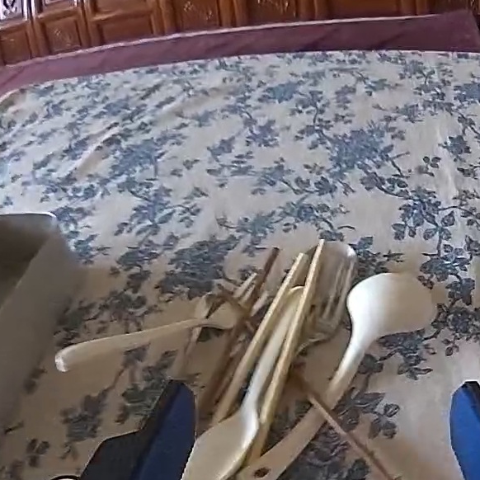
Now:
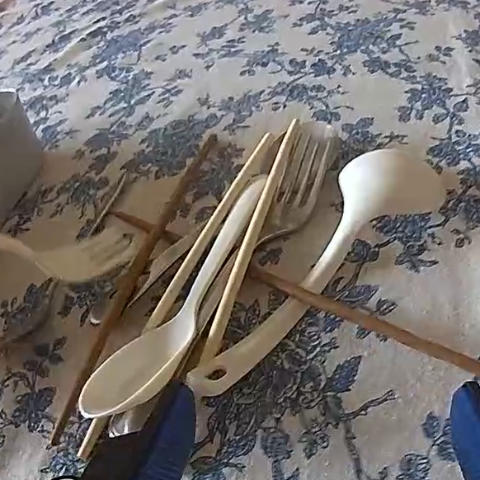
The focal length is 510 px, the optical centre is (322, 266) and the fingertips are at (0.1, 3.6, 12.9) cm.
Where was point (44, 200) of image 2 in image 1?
[88, 316]
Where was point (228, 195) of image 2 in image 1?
[274, 306]
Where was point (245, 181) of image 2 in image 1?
[285, 293]
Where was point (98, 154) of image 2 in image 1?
[132, 273]
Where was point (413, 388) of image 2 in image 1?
[416, 473]
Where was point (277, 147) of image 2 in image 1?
[310, 262]
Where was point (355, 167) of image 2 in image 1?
[360, 291]
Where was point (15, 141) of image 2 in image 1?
[57, 262]
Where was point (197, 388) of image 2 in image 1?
out of view
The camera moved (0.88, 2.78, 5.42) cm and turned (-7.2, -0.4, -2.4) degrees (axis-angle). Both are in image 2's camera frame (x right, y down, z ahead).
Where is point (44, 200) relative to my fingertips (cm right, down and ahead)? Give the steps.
Match in image 1: (88, 316)
Lens distortion: too large to triangulate
Estimated depth ≈ 28.3 cm
Right of the camera ≈ -17.4 cm
Down from the camera ≈ -4.2 cm
Offset = (right, down, depth) - fingertips = (-17.4, -4.2, 28.3) - (0.1, 3.6, 12.9) = (-17.5, -7.8, 15.4) cm
Is that point where the fingertips would close? no
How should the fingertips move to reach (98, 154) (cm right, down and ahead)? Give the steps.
Match in image 1: (132, 273)
Lens distortion: too large to triangulate
Estimated depth ≈ 31.0 cm
Right of the camera ≈ -14.9 cm
Down from the camera ≈ -7.4 cm
Offset = (right, down, depth) - fingertips = (-14.9, -7.4, 31.0) - (0.1, 3.6, 12.9) = (-15.0, -11.0, 18.1) cm
Is that point where the fingertips would close? no
